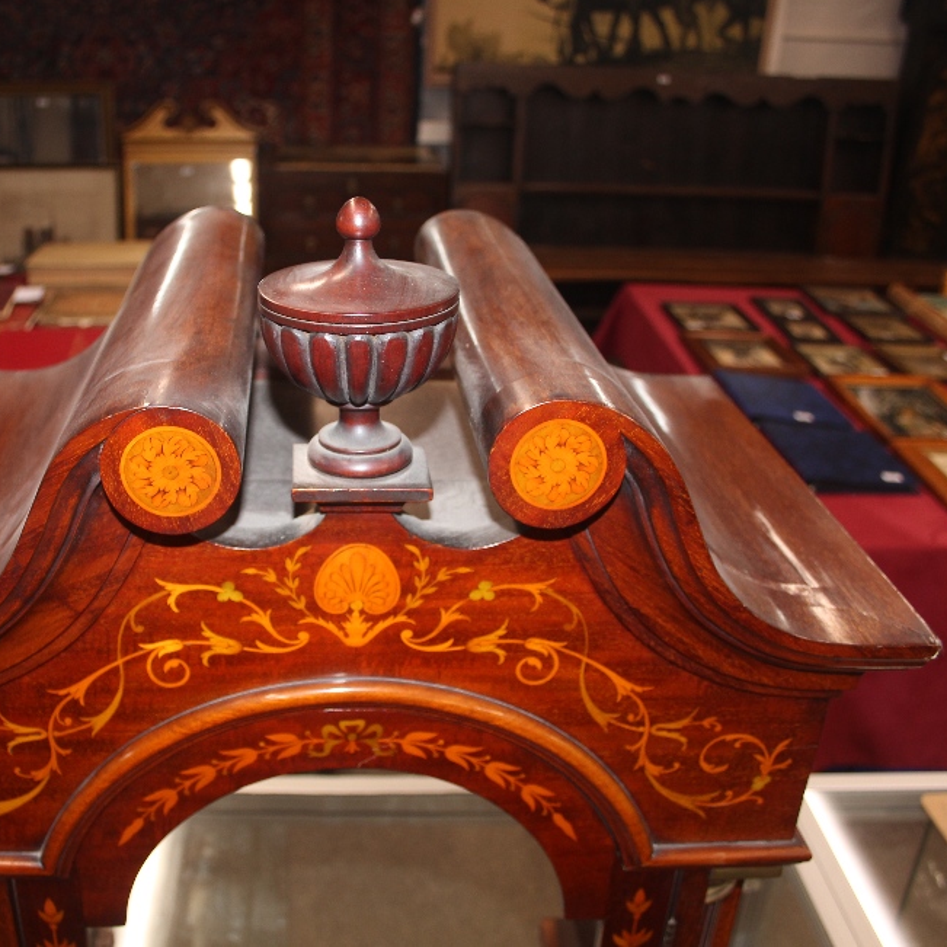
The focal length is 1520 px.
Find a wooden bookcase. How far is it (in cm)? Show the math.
Location: (675, 156)
Edges: (453, 138), (885, 169)
Apparent size = √((885 - 453)² + (169 - 138)²) = 433 px
True size ≈ 138.9 cm
Distance from the camera = focal length · true size / apparent size = 1520 · 138.9 / 433 = 487.6 cm
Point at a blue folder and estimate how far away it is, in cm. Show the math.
Location: (838, 458)
Edges: (760, 429), (915, 483)
Apparent size = √((915 - 760)² + (483 - 429)²) = 164 px
True size ≈ 29.9 cm
Distance from the camera = focal length · true size / apparent size = 1520 · 29.9 / 164 = 277.1 cm
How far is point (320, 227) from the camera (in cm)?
478.9
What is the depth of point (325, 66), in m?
5.033
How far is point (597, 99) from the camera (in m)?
4.844
